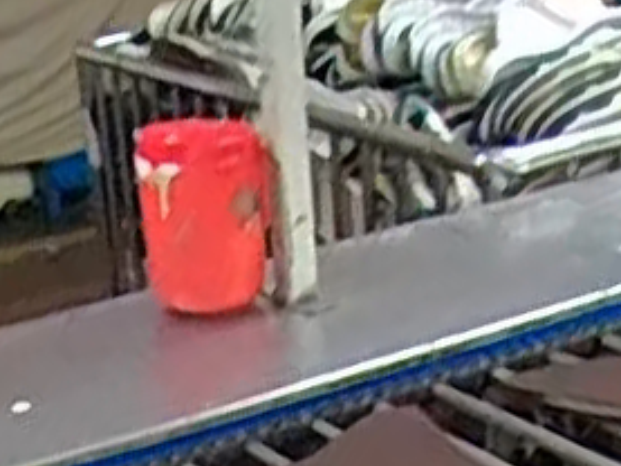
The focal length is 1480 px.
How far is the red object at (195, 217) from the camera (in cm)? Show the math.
Edges: (202, 118), (202, 316)
Physical size ≈ 18.0 cm
Size in the image = 316 − 118 = 198 px
Depth = focal length × physical size ÷ size in the image = 1480 × 18.0 ÷ 198 = 134.5 cm
